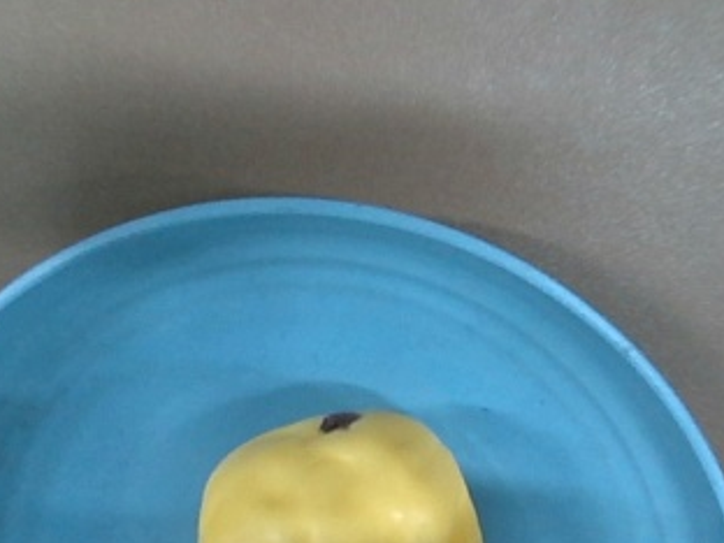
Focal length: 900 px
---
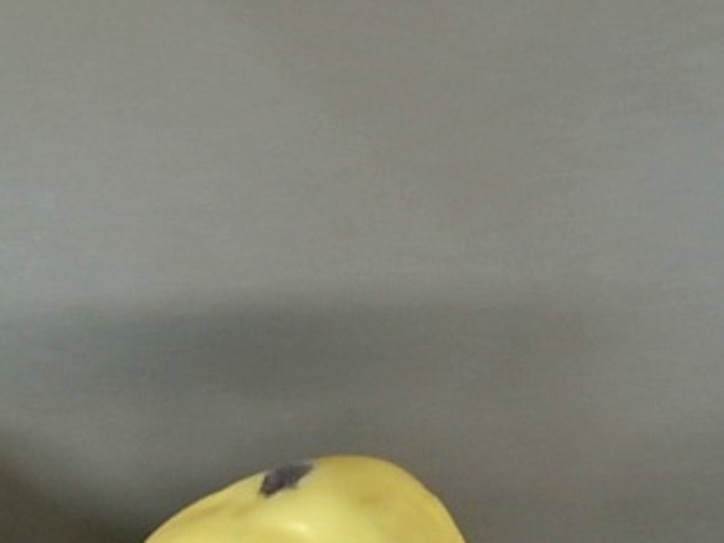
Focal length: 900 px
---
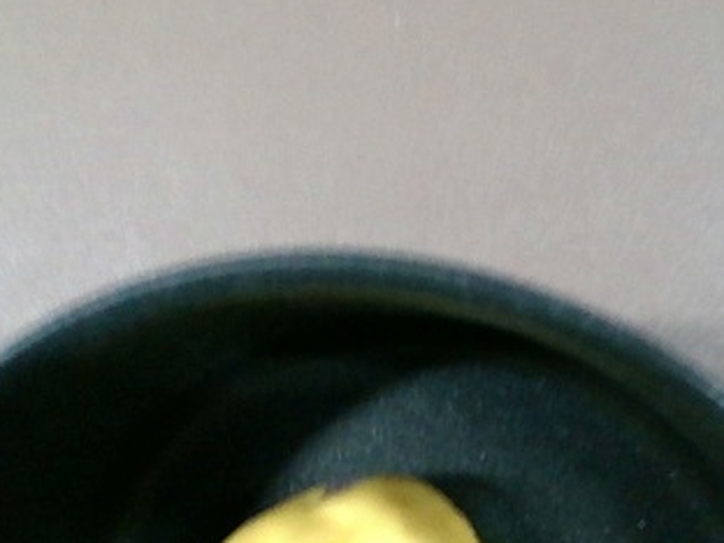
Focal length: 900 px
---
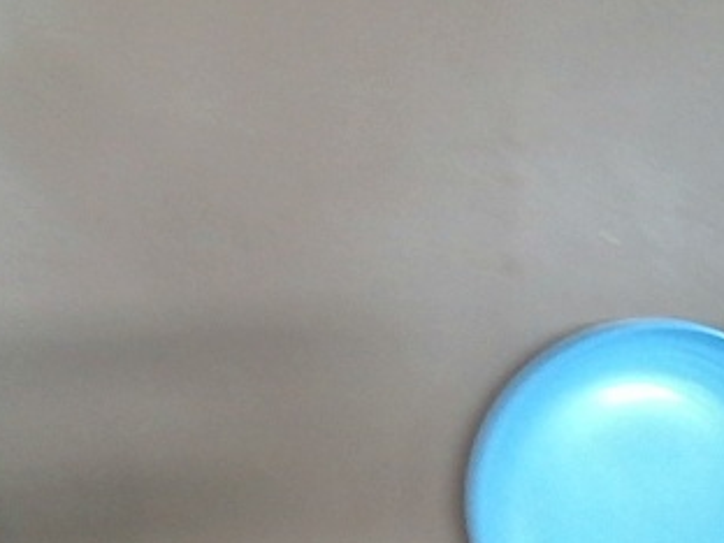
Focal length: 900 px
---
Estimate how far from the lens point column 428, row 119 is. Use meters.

0.50 meters.

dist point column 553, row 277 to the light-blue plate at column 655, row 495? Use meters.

0.13 meters.

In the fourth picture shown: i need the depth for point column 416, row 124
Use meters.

0.50 meters.

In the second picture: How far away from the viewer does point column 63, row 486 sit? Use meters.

0.31 meters.

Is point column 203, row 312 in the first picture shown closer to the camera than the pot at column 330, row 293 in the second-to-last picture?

No.

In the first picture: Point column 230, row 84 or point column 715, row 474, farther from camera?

Point column 230, row 84.

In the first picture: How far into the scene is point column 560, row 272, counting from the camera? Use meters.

0.19 meters.

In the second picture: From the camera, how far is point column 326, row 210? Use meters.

0.29 meters.

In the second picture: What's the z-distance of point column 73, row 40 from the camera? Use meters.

0.31 meters.

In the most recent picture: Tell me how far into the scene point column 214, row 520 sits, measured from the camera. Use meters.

0.50 meters.

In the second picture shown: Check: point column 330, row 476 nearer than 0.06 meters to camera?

No.

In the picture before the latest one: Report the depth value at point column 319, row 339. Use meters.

0.19 meters.

